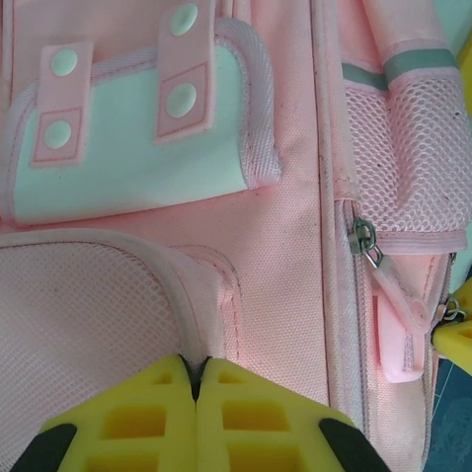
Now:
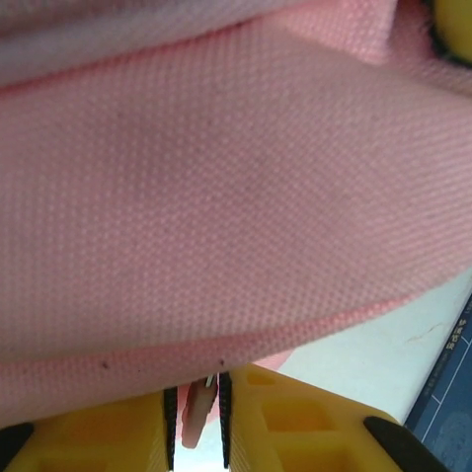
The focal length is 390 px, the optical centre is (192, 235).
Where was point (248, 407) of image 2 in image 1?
on the gripper
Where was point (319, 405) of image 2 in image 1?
on the gripper
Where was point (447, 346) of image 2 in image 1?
hidden
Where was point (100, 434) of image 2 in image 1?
on the gripper
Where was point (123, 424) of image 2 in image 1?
on the gripper
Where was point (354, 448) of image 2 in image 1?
on the gripper
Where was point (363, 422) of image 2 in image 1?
on the gripper
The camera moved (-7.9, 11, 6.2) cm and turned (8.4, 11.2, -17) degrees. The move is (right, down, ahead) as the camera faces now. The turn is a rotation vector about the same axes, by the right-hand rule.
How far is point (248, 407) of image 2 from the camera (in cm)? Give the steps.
Same point in image 1: it moves with the camera, so can't triangulate
Depth by eye ≈ 6.8 cm
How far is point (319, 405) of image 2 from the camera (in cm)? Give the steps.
Same point in image 1: it moves with the camera, so can't triangulate
Depth by eye ≈ 6.9 cm
